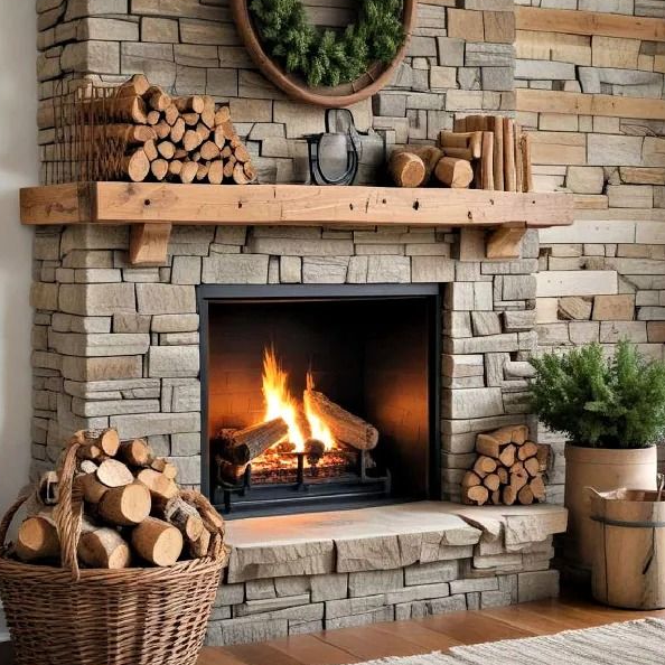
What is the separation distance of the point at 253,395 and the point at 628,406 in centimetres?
131

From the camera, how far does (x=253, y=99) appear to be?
425 centimetres

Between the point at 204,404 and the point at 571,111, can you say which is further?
the point at 571,111

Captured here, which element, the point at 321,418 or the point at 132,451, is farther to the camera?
the point at 321,418

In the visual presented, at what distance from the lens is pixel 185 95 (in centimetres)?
414

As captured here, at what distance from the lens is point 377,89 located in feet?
14.4

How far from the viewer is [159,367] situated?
13.4ft

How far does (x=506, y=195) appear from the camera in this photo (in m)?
4.44

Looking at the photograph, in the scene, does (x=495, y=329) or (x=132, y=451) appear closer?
(x=132, y=451)

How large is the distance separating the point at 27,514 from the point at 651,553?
6.48 ft

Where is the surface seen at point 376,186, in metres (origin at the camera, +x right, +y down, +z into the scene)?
(0.15, -0.48, 4.44)

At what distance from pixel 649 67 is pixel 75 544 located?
309 centimetres

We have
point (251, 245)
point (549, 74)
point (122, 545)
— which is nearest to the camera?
point (122, 545)

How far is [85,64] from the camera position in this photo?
13.0 ft

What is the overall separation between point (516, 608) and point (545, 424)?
65 centimetres

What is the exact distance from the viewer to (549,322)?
16.8 feet

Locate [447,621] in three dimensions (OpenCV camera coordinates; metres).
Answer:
(0.36, 0.92, 4.27)

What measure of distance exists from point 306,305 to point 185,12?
3.96 feet

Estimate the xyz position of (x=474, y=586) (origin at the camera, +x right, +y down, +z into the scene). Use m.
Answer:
(0.47, 0.83, 4.42)

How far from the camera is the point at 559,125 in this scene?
5.11 m

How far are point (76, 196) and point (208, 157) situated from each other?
406 millimetres

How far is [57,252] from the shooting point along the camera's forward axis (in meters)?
4.10

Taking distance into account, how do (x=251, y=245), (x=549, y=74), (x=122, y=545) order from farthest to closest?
(x=549, y=74), (x=251, y=245), (x=122, y=545)
